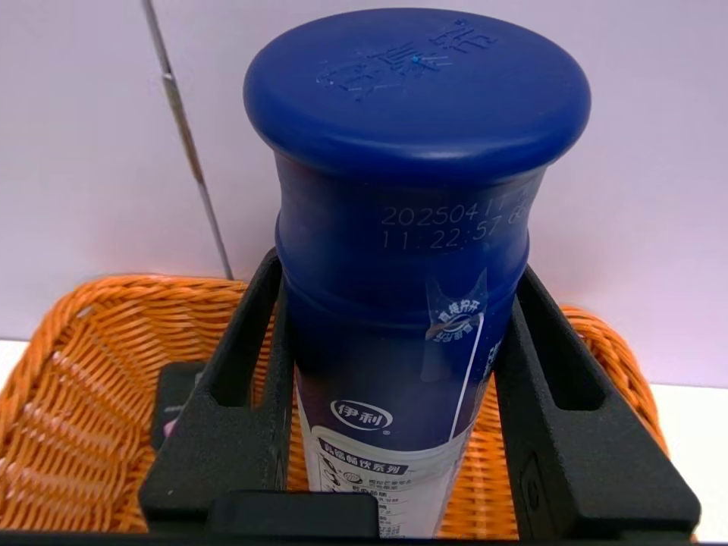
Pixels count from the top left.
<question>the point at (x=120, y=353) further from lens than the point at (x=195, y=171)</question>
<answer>Yes</answer>
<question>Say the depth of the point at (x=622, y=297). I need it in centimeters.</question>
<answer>26.3</answer>
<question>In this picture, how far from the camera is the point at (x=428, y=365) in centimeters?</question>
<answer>8.4</answer>
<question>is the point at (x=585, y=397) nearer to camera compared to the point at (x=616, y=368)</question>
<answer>Yes</answer>
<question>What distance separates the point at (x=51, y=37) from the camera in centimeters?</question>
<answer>16.8</answer>
